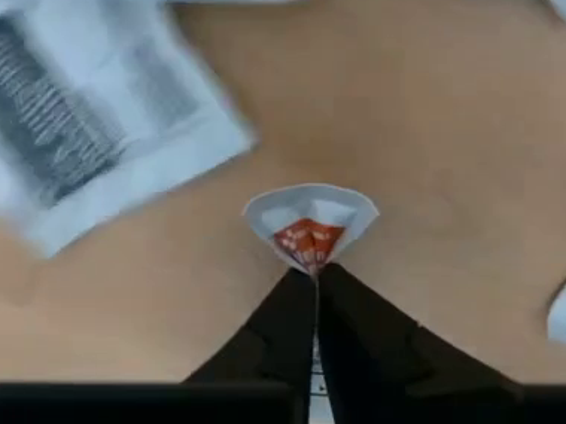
> Now find how far the tiny red-marked packet at column 310, row 232 is from the point at column 57, row 167. Report lengths in cm. No need to be exact.
Just about 5 cm.
> Tell me the distance from the viewpoint to the tiny red-marked packet at column 310, row 232. Report lengths in cm. No need to be exact.
It's 11 cm away.
> Camera-to-point at column 188, row 292 range (cm)? No need to be exact.
I'd say 12 cm.
> Is the gap between the camera and the point at column 247, row 2 smaller than 3.8 cm?
no
> What's the distance from my viewpoint to the point at column 57, row 167 (cm)? No need to be exact.
Depth: 10 cm.
